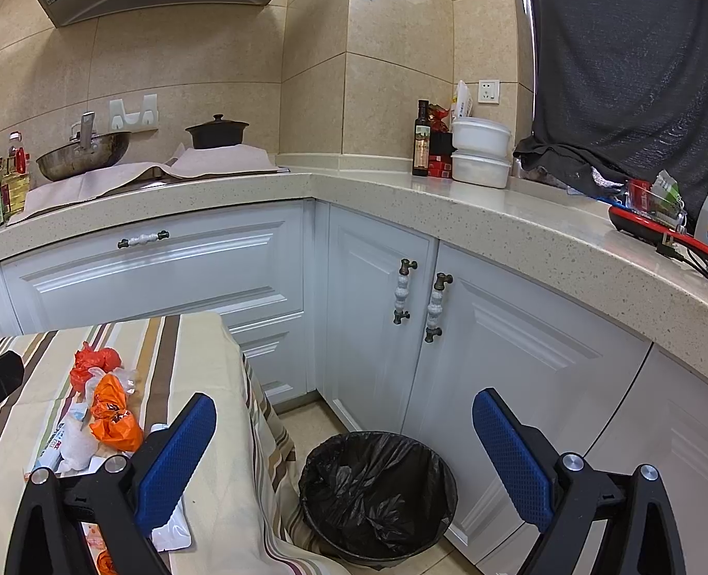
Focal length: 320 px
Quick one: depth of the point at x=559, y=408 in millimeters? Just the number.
332
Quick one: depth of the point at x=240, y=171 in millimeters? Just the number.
728
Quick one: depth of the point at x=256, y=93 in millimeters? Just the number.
1059
